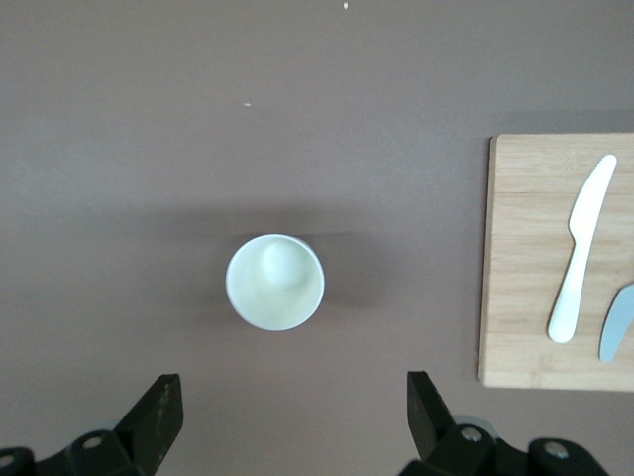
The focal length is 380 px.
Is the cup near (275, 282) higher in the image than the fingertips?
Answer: Yes.
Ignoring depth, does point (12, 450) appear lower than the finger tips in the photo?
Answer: Yes.
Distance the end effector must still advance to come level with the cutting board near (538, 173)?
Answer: Approx. 186 mm.
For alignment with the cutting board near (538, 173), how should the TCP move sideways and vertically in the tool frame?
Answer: Right by 208 mm, up by 98 mm.
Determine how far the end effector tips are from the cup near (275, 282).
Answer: Approx. 216 mm.
